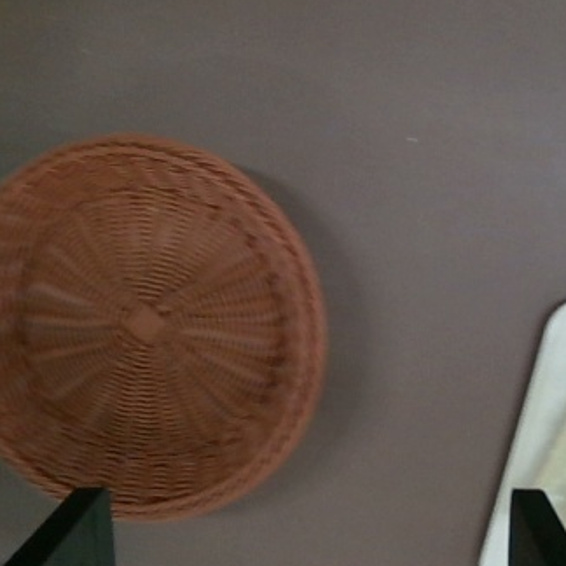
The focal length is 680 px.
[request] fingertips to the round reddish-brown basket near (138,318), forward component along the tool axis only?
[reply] It's 379 millimeters.
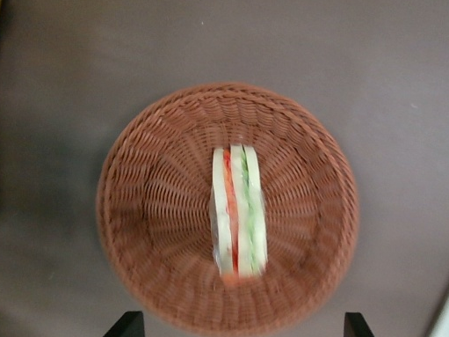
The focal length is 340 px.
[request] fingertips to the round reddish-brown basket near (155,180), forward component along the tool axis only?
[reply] It's 263 millimeters.
